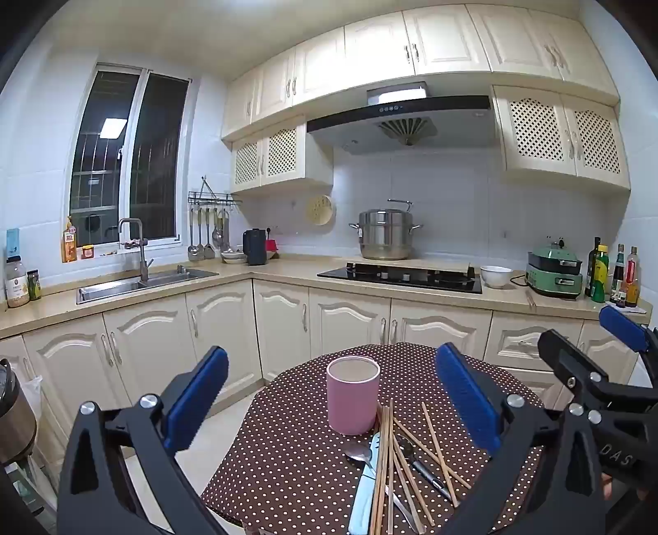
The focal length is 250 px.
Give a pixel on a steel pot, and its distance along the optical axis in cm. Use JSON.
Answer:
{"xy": [385, 235], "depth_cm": 117.2}

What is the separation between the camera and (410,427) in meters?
0.350

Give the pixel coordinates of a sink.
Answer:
[140,284]

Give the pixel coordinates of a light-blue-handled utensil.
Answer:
(363, 494)

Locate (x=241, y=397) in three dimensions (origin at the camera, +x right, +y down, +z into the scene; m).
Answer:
(-0.549, 0.742, 1.350)

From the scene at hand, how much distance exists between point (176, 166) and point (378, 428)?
191.8cm

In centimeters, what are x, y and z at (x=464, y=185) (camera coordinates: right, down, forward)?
(74.7, -50.3, 121.8)

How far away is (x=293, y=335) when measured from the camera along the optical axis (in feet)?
4.218

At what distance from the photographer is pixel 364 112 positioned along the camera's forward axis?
96.8cm

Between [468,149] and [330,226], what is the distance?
1044 millimetres

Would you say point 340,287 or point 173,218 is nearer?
point 340,287

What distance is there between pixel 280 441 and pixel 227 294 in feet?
3.456

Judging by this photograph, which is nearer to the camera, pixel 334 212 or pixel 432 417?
pixel 432 417

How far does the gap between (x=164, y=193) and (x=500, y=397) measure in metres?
1.922

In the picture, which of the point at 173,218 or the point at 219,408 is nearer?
the point at 219,408

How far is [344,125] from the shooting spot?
1056 millimetres

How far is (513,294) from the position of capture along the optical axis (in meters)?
0.816

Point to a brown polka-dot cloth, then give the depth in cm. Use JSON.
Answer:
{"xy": [296, 453], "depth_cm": 30.2}

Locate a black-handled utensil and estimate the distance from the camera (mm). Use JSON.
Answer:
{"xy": [424, 467], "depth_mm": 254}

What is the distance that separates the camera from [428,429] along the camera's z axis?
339mm

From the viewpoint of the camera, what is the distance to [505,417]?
6.1 cm

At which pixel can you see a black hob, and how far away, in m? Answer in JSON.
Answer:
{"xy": [403, 277], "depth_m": 1.053}

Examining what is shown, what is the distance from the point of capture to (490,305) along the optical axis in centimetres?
76.5
